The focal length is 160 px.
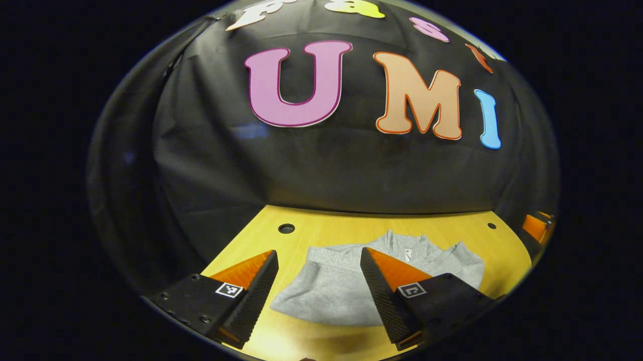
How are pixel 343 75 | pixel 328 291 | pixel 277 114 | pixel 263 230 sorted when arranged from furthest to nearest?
pixel 263 230
pixel 277 114
pixel 343 75
pixel 328 291

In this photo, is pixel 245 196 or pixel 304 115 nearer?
pixel 304 115

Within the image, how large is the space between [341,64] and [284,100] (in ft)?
0.618

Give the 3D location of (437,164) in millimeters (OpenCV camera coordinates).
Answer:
(363, -65, 405)

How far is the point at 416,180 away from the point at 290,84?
1.591 ft

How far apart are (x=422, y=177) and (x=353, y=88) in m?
0.357

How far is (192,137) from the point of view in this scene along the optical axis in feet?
1.289

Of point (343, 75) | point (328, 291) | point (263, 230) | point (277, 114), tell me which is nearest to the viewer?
point (328, 291)

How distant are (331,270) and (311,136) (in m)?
0.381

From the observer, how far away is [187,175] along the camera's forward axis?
0.433 m

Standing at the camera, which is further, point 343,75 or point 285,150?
point 285,150

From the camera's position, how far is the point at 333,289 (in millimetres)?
261

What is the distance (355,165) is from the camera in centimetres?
43.3

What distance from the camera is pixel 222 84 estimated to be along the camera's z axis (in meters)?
0.335

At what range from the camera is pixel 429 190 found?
45.8cm

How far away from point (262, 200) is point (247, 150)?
8.87 inches

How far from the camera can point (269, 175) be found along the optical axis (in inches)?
19.11

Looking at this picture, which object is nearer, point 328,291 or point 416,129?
point 328,291

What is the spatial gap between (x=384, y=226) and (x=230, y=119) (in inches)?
24.73

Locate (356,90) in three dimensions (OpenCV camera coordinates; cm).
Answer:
(9.0, -26.6, 33.7)

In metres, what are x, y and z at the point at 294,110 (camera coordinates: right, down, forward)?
(-0.070, -0.216, 0.375)

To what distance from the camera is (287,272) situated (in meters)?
0.323

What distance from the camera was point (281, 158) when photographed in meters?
0.450
